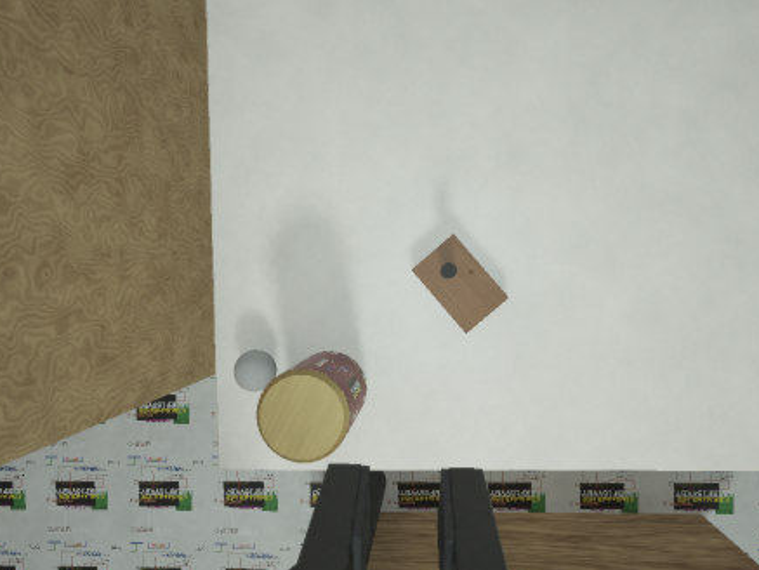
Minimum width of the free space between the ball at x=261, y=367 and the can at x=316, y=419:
1.4 centimeters
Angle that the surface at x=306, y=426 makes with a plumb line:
90 degrees
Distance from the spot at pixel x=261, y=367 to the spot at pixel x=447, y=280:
19.1 centimeters
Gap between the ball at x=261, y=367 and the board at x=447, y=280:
15.8 centimeters
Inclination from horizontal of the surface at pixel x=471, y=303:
0 degrees
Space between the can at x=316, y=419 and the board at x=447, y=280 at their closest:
10.0 centimeters
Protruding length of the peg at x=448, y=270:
4.1 centimeters
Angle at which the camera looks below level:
84 degrees
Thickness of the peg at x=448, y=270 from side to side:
1.4 centimeters
